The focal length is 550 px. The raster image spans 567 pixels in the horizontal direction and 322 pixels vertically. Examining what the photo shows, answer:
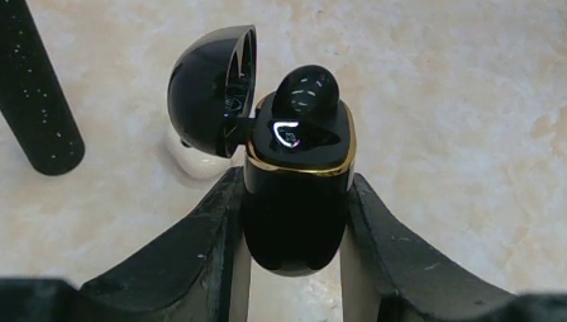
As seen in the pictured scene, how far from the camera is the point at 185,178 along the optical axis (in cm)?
39.8

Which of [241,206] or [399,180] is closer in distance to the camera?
[241,206]

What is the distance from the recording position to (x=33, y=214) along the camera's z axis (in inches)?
14.83

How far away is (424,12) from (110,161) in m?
0.312

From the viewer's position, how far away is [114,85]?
1.438 feet

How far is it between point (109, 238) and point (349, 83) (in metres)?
0.223

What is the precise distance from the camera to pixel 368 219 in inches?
4.18

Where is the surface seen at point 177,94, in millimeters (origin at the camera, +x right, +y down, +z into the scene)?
(-20, -12, 101)

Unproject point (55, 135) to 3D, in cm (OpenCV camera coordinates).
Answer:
(-15.0, -1.7, 36.0)

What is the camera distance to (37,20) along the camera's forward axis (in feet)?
1.546

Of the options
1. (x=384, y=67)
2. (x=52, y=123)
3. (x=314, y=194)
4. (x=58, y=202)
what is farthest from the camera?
(x=384, y=67)

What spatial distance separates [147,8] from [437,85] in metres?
0.265

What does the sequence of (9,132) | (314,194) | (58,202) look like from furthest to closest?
(9,132) → (58,202) → (314,194)

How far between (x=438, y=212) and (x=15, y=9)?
29.9 cm

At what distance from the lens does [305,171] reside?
0.102 meters

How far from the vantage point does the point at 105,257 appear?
36.4 centimetres

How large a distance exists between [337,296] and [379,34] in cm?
24.1

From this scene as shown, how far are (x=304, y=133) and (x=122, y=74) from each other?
36.9 centimetres

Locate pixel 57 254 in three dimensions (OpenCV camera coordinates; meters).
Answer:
(-0.147, 0.060, 0.363)

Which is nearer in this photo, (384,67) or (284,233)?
(284,233)

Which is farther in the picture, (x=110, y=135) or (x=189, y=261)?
(x=110, y=135)

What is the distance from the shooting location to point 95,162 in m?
0.400

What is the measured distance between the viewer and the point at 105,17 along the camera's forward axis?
1.564 ft
